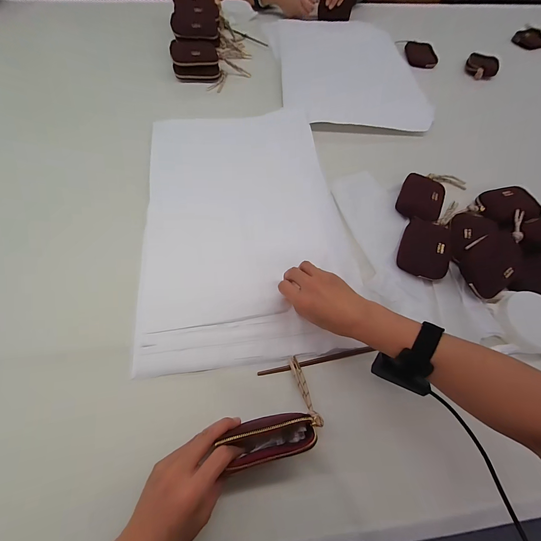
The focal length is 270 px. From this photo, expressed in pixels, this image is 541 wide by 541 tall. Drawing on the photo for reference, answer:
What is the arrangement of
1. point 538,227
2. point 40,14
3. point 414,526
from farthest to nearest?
point 40,14 > point 538,227 > point 414,526

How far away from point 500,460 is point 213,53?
989 millimetres

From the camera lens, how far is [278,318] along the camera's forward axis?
0.427 m

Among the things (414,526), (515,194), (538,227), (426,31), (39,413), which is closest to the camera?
(414,526)

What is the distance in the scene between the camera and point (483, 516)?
1.035 ft

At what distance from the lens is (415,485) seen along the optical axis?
341 mm

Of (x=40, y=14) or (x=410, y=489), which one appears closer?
(x=410, y=489)

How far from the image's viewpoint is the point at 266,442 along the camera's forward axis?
1.035ft

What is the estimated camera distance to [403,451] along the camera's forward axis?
358mm

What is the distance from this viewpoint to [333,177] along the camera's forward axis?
57.6cm

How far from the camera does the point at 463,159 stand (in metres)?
0.672

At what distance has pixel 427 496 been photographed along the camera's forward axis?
13.12 inches

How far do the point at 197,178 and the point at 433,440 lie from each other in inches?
24.05

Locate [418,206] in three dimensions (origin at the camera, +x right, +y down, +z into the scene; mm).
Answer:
(290, -125, 546)

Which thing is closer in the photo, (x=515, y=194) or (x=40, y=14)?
(x=515, y=194)

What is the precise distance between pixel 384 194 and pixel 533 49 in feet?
3.416

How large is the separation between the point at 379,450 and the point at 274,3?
128.8 cm

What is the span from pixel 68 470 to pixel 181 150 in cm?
61.7

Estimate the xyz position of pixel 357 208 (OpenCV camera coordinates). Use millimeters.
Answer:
(173, -122, 555)

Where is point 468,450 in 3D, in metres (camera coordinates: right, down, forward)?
(0.252, 0.230, 0.346)

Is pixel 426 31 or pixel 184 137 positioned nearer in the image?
pixel 184 137

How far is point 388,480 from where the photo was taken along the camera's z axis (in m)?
0.347

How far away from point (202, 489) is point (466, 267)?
50.2 centimetres
